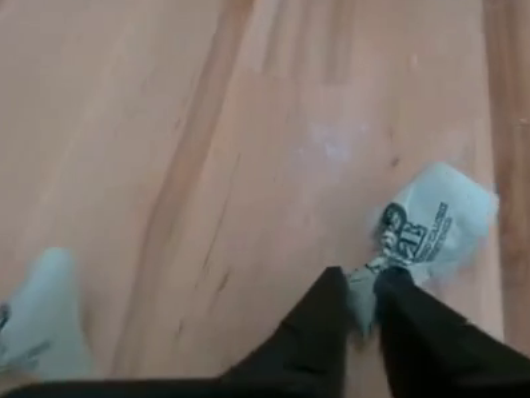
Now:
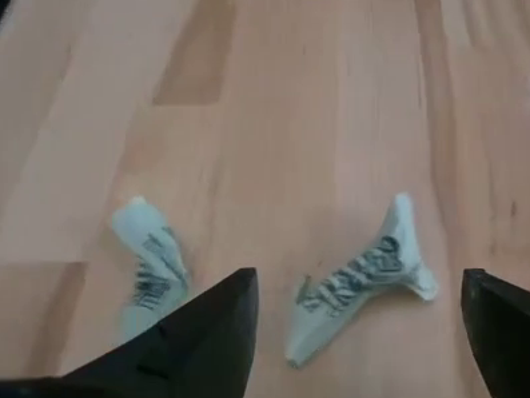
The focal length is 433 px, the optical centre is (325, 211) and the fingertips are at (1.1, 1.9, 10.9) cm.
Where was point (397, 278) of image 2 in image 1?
[3, 361]
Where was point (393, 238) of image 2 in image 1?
[8, 307]
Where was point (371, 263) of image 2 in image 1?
out of view
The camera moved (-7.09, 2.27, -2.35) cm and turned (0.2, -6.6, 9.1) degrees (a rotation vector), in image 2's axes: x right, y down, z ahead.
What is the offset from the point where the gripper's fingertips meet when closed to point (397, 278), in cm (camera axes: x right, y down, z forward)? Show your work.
In image 1: (3, 361)
Lens distortion: small
With the camera's turn undone = (3, 361) rotated by (-0.2, 6.6, -9.1) degrees = (99, 394)
Parallax in x = 99 - 397 = -298 px
Pixels from centre = 99 - 325 = -226 px
Depth = (focal length * move right - pixels from centre * move ahead) / parallax = (433 * (-7.09) - (-226) * (-2.35)) / (-298) = (-3069.97 - 531.1) / (-298) = -3601.07 / (-298) = 12.1 cm
Right of the camera = (x - centre x) * depth / focal length = (397 - 325) * 12.1 / 433 = 2.0 cm
Down from the camera = (y - centre y) * depth / focal length = (278 - 211) * 12.1 / 433 = 1.9 cm
From the fingertips = (right, down, depth) - fingertips = (2.0, 1.9, 12.1) - (1.1, 1.9, 10.9) = (0.9, 0.0, 1.2) cm
Would the fingertips close on that exact spot? maybe
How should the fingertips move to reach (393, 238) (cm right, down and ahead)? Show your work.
In image 1: (8, 307)
Lens distortion: small
With the camera's turn undone = (8, 307) rotated by (-0.2, 6.6, -9.1) degrees = (96, 344)
Parallax in x = 96 - 393 = -297 px
Pixels from centre = 96 - 325 = -229 px
Depth = (focal length * move right - pixels from centre * move ahead) / parallax = (433 * (-7.09) - (-229) * (-2.35)) / (-297) = (-3069.97 - 538.15) / (-297) = -3608.12 / (-297) = 12.1 cm
Right of the camera = (x - centre x) * depth / focal length = (393 - 325) * 12.1 / 433 = 1.9 cm
Down from the camera = (y - centre y) * depth / focal length = (238 - 211) * 12.1 / 433 = 0.8 cm
From the fingertips = (right, down, depth) - fingertips = (1.9, 0.8, 12.1) - (1.1, 1.9, 10.9) = (0.8, -1.1, 1.2) cm
Would the fingertips close on that exact spot? no
